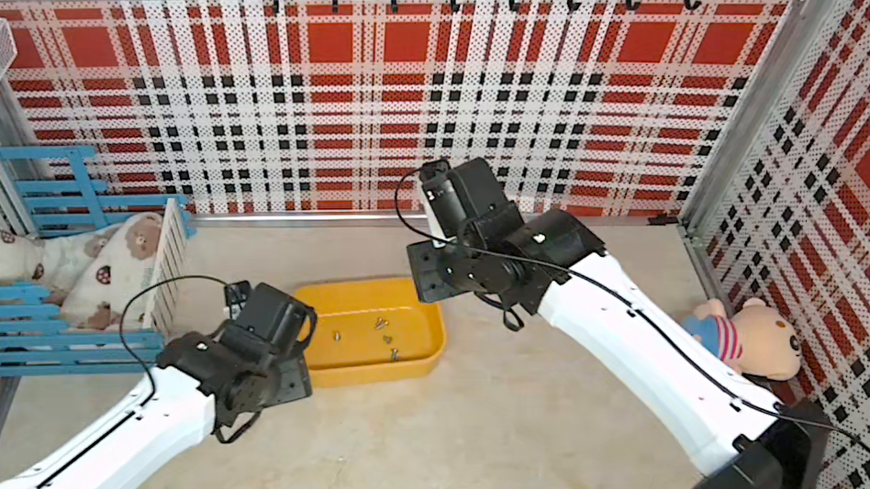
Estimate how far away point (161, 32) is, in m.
0.99
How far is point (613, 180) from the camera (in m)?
1.23
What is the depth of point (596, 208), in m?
1.27
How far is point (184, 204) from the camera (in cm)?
127.8
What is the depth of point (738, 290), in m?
1.16
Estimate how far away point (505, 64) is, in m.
1.05
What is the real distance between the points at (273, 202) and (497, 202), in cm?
73.2
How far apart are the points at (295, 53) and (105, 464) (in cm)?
73.2
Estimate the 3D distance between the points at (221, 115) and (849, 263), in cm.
94.6
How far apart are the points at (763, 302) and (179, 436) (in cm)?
94.0
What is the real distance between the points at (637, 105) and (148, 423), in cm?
94.9
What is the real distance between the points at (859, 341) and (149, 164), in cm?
112.0
